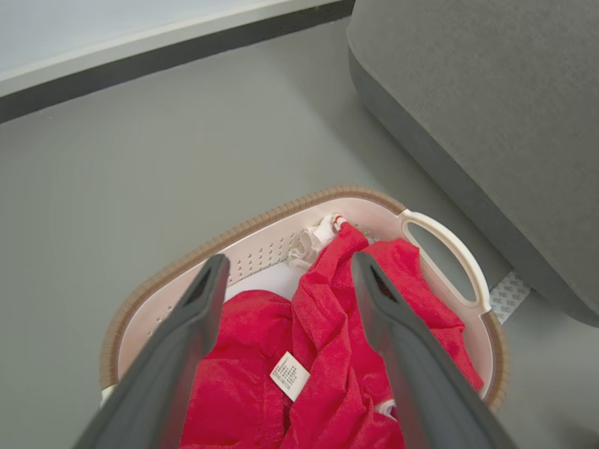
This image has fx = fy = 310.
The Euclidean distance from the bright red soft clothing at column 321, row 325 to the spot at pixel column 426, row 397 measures 7.6 inches.
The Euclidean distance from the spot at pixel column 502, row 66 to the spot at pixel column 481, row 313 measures 9.7 inches.
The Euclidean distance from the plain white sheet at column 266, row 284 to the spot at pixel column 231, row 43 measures 19.0 inches.
